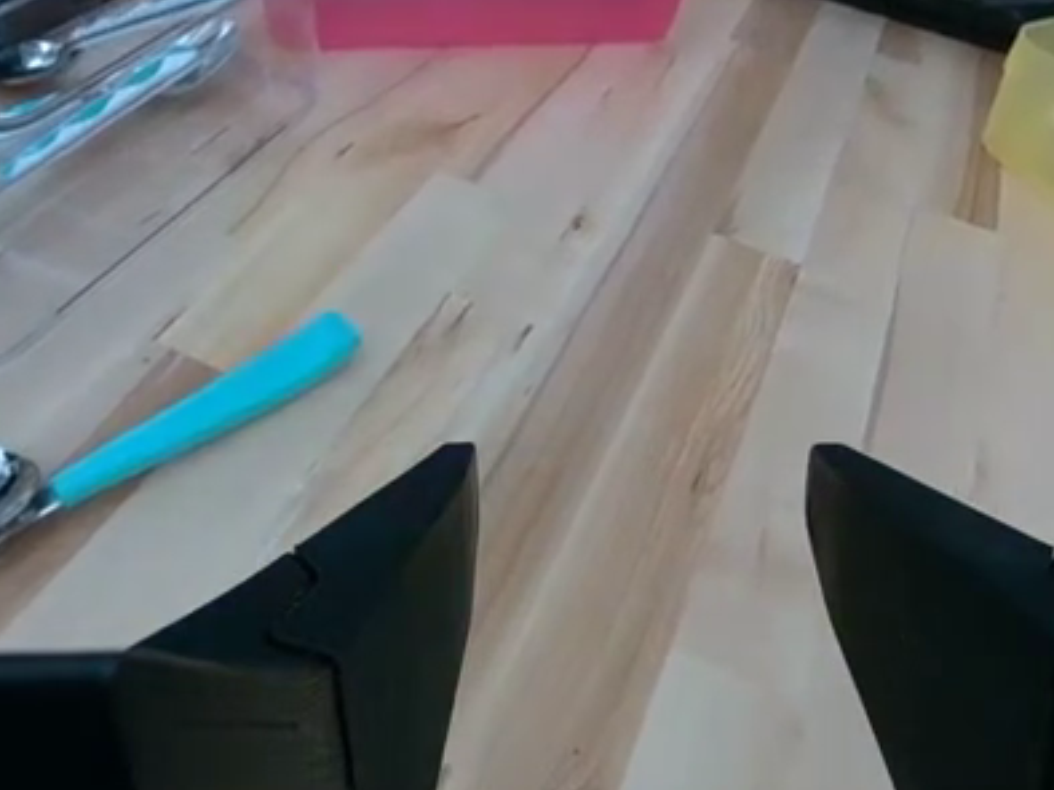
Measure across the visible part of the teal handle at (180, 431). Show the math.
Actual span ≈ 11.0 cm
Edge pixels: (58, 505), (355, 328)
Span in pixels = √((355 - 58)² + (505 - 328)²) = 346 px
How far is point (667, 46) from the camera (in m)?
0.525
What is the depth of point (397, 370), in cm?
32.6
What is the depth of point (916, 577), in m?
0.079
